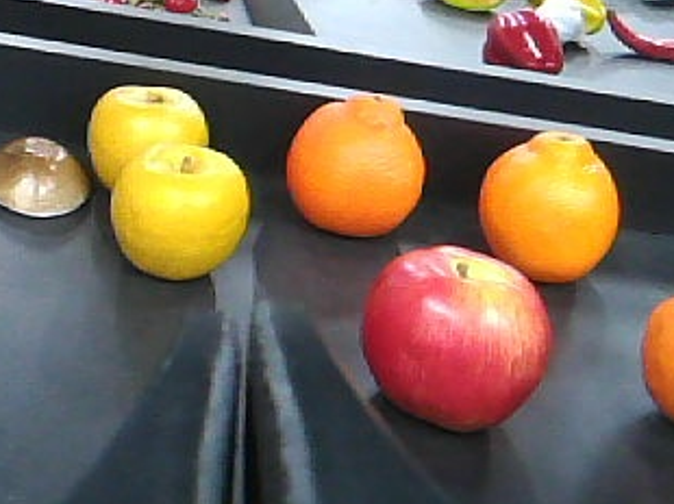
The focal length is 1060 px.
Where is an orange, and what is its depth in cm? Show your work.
Pixel: (546, 205)
Edge pixels: (515, 146), (584, 272)
Apparent span = sqrt((584 - 515)^2 + (272 - 146)^2) = 144 px
Real span: about 9.5 cm
Depth = focal length * real span / apparent span = 1060 * 9.5 / 144 = 69.9 cm
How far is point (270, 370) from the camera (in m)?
0.098
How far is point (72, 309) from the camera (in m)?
0.607
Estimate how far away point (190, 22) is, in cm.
90.0
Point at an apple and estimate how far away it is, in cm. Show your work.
Pixel: (455, 324)
Edge pixels: (365, 301), (543, 372)
Apparent span = sqrt((543 - 365)^2 + (372 - 301)^2) = 192 px
Real span: about 9.5 cm
Depth = focal length * real span / apparent span = 1060 * 9.5 / 192 = 52.4 cm
